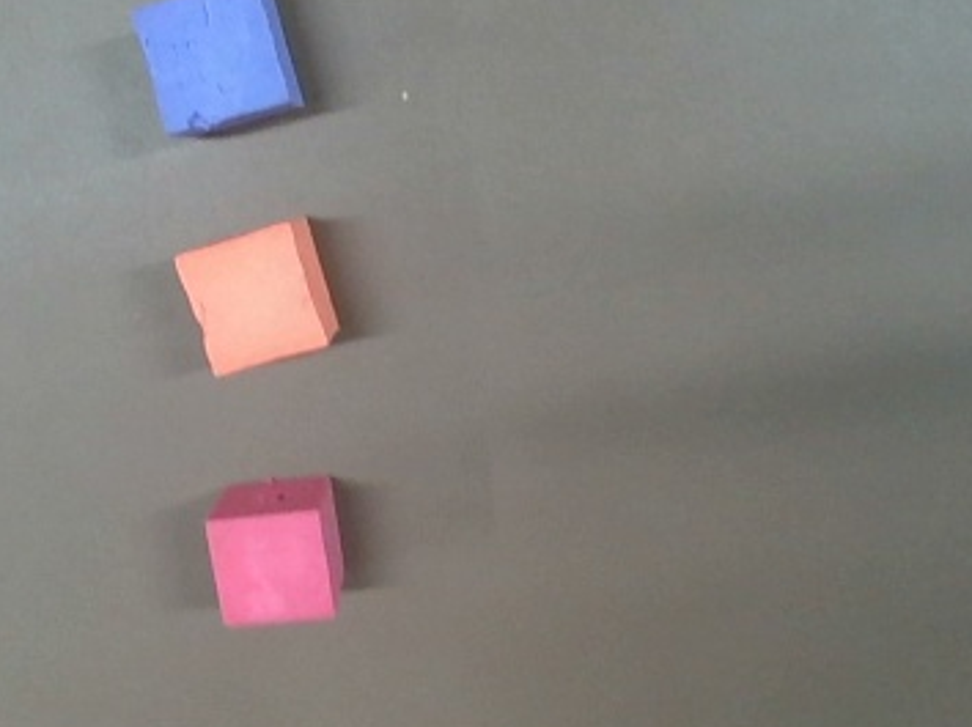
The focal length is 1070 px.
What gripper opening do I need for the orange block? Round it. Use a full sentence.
Measured across, the orange block comes to 0.07 metres.
